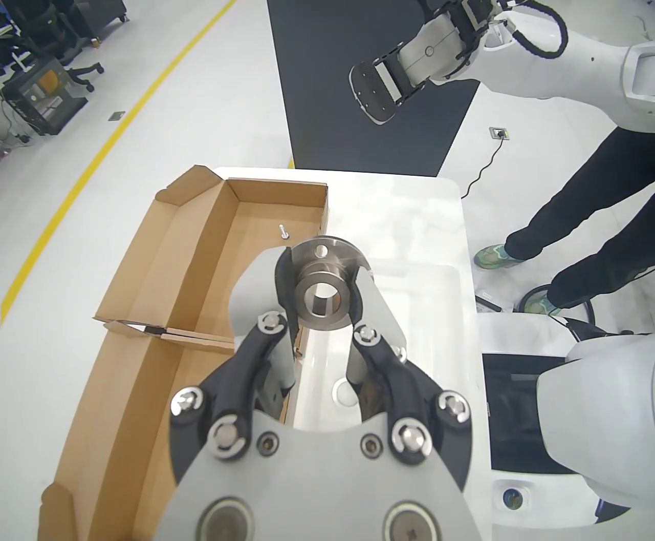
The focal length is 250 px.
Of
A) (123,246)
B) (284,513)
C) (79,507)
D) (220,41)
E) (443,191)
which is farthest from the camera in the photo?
(220,41)

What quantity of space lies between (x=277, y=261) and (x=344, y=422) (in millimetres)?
344

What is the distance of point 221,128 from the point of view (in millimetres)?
1770

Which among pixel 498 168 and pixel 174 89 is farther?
pixel 174 89

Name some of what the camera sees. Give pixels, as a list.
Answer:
- steel flange (320,294)

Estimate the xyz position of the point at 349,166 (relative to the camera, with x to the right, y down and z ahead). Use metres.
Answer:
(0.162, -0.565, 1.276)

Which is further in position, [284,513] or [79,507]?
[79,507]

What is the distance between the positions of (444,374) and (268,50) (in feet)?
10.126

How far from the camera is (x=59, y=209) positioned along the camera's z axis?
1.496 meters

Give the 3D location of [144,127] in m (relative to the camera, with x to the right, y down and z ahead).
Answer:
(-1.369, -1.141, 1.821)

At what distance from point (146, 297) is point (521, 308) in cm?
143.7

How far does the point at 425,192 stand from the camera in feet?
1.762

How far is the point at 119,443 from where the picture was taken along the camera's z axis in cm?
32.0

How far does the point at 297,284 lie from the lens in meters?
0.127

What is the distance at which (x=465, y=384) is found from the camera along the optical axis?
1.234ft

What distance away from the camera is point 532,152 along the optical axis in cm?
153.5

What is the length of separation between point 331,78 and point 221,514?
45.50 inches

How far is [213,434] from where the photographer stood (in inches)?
2.30
